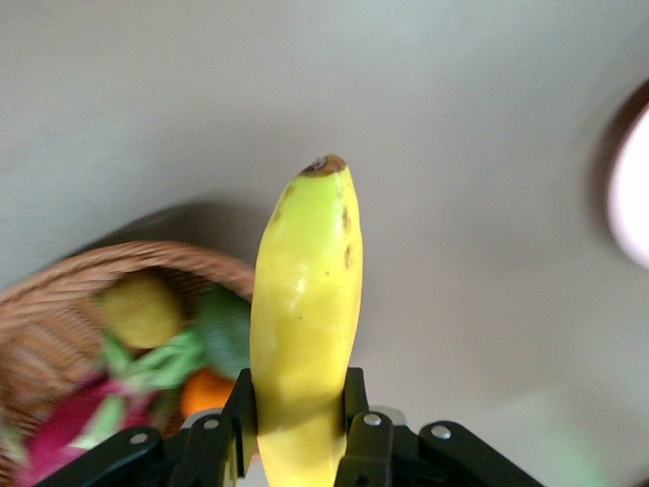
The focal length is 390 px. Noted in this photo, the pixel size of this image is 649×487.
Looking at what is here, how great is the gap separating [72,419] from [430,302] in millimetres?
342

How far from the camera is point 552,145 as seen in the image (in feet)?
1.10

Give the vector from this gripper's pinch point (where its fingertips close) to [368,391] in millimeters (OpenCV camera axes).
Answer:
(56, 99, 263)

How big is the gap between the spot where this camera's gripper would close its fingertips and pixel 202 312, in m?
0.17

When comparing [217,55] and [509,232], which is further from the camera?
[509,232]

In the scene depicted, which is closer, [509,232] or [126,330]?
[126,330]

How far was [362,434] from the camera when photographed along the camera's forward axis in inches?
4.29

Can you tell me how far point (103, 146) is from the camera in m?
0.31

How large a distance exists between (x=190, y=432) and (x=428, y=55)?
0.984ft

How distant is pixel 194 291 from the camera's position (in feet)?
1.10

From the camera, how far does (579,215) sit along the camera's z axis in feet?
1.19

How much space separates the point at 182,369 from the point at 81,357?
105mm

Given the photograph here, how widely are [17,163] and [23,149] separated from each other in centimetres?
1.3

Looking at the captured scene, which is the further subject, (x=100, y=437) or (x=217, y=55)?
(x=100, y=437)

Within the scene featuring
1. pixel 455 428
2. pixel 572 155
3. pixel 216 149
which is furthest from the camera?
pixel 572 155

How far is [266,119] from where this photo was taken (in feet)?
1.02

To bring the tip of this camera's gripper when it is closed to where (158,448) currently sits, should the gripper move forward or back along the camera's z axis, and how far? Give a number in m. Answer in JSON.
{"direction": "back", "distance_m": 0.056}

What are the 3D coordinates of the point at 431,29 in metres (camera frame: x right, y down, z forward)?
(0.079, -0.163, 0.295)

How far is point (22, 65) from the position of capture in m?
0.29

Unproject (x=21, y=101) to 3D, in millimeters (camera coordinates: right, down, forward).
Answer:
(-232, -109, 296)

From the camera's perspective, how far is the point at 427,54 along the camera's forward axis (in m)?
0.30

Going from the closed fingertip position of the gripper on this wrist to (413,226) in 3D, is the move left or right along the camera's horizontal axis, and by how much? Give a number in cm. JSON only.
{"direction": "right", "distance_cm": 8.9}

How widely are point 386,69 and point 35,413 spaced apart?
1.455ft

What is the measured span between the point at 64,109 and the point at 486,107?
0.33 m

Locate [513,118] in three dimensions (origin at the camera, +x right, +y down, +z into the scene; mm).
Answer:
(155, -106, 324)

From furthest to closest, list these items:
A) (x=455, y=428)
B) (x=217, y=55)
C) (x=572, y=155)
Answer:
(x=572, y=155) > (x=217, y=55) > (x=455, y=428)

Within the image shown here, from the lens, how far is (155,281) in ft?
1.03
